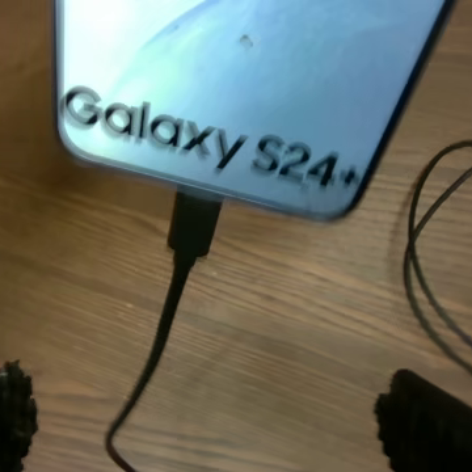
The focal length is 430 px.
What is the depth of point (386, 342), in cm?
34.9
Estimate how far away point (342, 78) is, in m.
0.082
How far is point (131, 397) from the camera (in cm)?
37.0
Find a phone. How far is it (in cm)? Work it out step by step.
Pixel: (232, 97)
Endpoints: (57, 109), (403, 109)
Span in the image = 403 − 57 = 346 px
True span ≈ 7.3 cm
Distance = focal length × true span / span in the image = 430 × 7.3 / 346 = 9.1 cm
